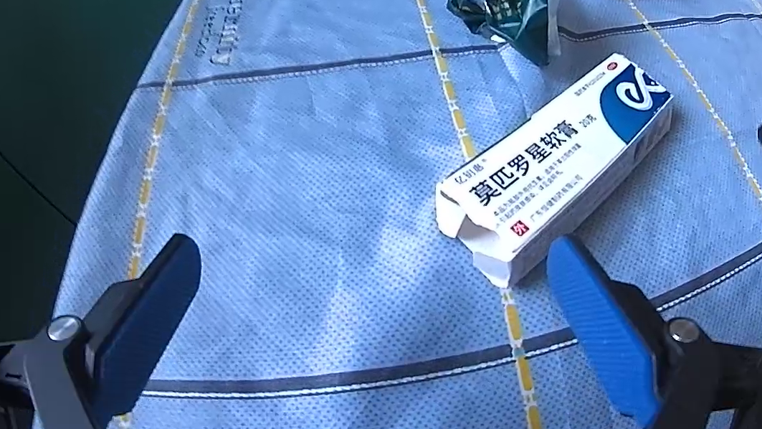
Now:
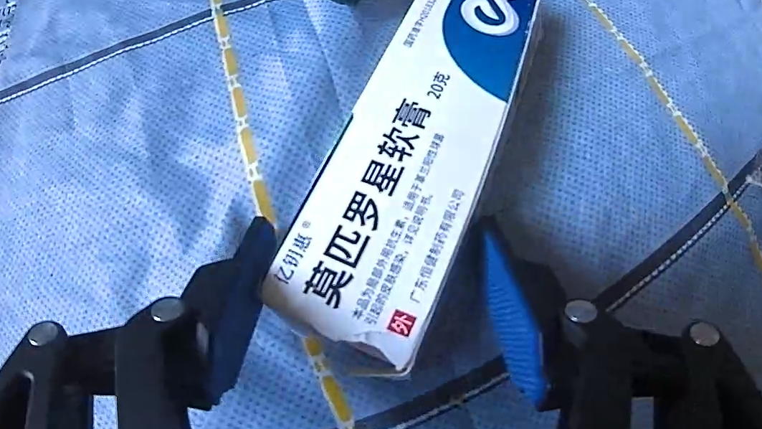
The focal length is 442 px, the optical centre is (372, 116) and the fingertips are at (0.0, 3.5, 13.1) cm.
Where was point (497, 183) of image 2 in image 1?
[619, 192]
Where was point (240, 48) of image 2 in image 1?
[456, 82]
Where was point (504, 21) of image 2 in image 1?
[642, 102]
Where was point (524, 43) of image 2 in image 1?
[652, 116]
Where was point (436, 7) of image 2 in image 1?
[600, 81]
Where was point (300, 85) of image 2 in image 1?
[506, 113]
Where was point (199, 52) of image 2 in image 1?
[424, 79]
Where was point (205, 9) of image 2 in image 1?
[426, 49]
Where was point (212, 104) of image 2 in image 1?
[436, 117]
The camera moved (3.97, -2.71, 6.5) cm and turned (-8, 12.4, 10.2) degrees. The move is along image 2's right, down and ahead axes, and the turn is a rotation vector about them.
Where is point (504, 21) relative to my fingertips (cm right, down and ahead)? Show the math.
In image 1: (642, 102)
Lens distortion: too large to triangulate
Depth by eye ≈ 14.3 cm
Right of the camera ≈ 4.5 cm
Down from the camera ≈ -3.2 cm
Offset = (right, down, depth) − fingertips = (4.5, -3.2, 14.3) − (0.0, 3.5, 13.1) = (4.5, -6.7, 1.2) cm
Would the fingertips close on that exact spot? no
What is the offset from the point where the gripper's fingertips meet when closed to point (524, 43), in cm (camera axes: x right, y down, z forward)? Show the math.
In image 1: (652, 116)
Lens distortion: too large to triangulate
Depth by eye ≈ 13.9 cm
Right of the camera ≈ 5.1 cm
Down from the camera ≈ -2.4 cm
Offset = (right, down, depth) − fingertips = (5.1, -2.4, 13.9) − (0.0, 3.5, 13.1) = (5.1, -5.9, 0.8) cm
Would the fingertips close on that exact spot? no
